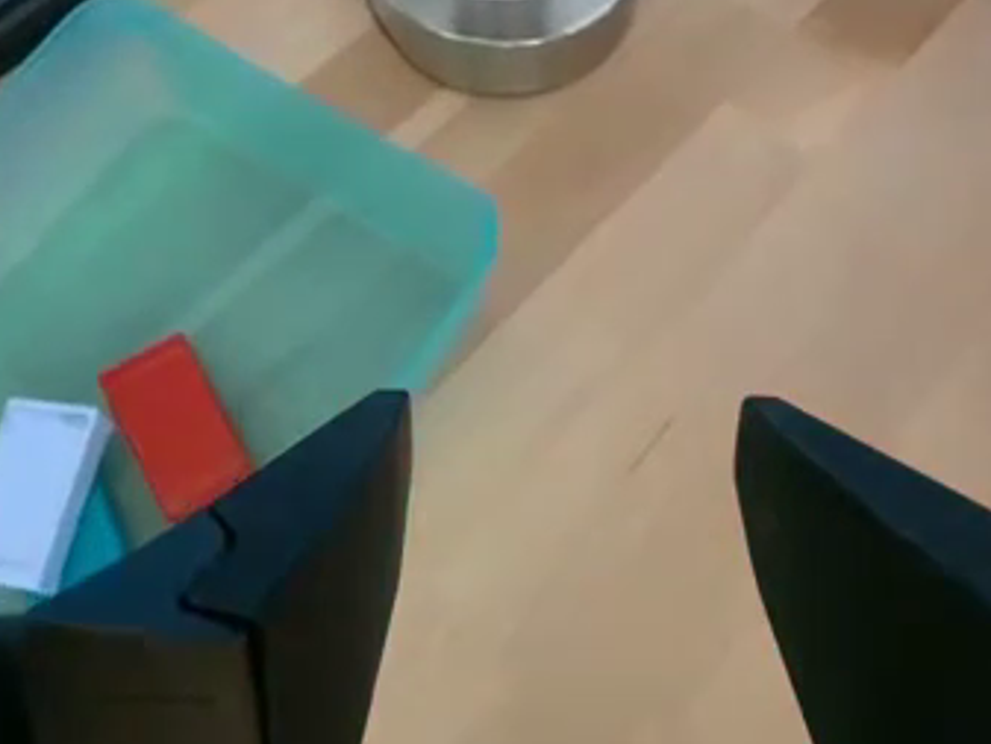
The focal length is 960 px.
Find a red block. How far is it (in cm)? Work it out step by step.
Location: (172, 427)
Edge pixels: (130, 451), (221, 403)
Span in pixels = sqrt((221 - 130)^2 + (451 - 403)^2) = 103 px
Actual span ≈ 3.6 cm
Depth = focal length * actual span / span in pixels = 960 * 3.6 / 103 = 33.6 cm
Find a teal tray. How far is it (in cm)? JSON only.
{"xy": [272, 172], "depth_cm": 40.1}
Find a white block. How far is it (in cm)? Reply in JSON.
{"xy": [24, 498], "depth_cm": 31.6}
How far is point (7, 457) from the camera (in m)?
0.322
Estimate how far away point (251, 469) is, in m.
0.343
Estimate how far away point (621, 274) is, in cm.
38.8
